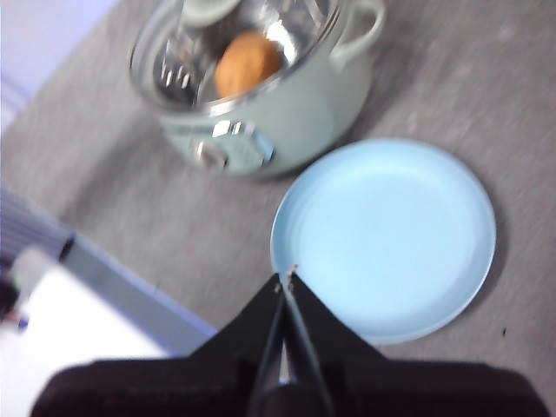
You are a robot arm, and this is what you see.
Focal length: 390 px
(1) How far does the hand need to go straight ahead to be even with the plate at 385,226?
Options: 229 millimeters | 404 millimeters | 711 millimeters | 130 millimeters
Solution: 229 millimeters
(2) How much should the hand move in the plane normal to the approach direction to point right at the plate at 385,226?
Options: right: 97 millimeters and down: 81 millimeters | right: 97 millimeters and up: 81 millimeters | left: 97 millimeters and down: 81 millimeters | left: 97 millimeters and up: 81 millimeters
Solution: right: 97 millimeters and down: 81 millimeters
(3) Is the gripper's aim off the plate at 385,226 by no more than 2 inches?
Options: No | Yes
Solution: No
